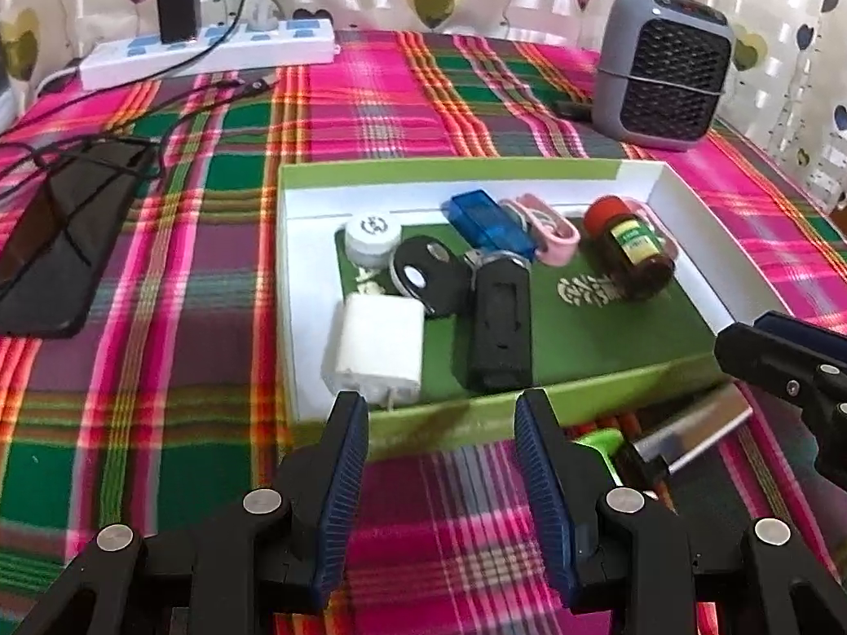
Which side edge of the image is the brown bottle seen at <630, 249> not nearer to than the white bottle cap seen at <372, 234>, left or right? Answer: left
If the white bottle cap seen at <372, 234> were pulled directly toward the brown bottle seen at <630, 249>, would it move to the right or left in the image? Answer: right
